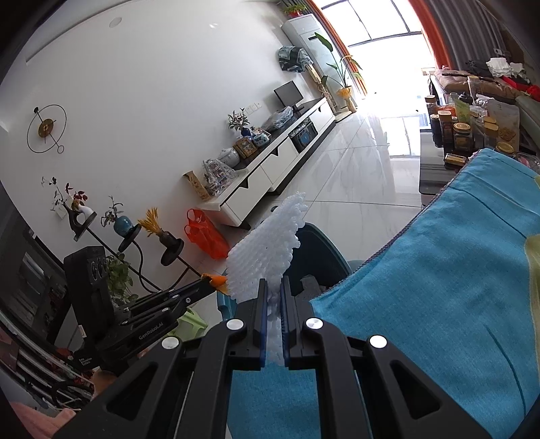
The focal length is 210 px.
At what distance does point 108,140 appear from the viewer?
3.575ft

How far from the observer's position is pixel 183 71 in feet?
4.339

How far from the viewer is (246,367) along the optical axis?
0.065 metres

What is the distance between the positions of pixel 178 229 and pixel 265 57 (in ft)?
7.399

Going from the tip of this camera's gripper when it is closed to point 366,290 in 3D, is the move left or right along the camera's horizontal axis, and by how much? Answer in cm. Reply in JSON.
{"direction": "right", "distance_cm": 7.6}

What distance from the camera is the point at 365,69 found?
7.447ft

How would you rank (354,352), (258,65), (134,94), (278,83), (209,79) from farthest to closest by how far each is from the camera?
(278,83), (258,65), (209,79), (134,94), (354,352)

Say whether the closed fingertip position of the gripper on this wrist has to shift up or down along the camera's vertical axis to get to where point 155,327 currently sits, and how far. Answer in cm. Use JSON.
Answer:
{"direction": "down", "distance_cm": 3.4}

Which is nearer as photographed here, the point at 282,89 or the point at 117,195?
the point at 117,195

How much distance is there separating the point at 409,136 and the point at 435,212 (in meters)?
1.890

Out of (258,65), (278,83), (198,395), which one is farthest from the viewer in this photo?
(278,83)

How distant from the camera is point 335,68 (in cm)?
207.9

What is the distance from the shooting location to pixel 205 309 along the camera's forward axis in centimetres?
133.1

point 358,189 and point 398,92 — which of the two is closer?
point 358,189

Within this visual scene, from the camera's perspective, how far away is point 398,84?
2.199 m

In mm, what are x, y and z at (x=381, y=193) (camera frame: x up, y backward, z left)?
(261, -1189, -706)

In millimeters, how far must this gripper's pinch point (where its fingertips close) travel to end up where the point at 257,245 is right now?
31

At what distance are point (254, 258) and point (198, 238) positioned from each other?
145.1cm

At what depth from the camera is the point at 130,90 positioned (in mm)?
1083

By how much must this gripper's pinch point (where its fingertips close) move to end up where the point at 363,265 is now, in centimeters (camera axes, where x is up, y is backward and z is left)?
(0.8, -4.6, -8.3)

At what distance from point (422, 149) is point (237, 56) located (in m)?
2.102

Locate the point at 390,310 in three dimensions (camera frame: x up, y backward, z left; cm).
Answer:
(-5.7, -13.0, -8.9)

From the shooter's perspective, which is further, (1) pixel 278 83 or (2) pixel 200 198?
(1) pixel 278 83

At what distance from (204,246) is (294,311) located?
1515mm

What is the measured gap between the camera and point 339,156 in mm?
1769

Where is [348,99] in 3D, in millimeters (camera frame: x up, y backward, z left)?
(1869, -2290, -1053)

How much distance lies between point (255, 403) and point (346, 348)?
0.412 ft
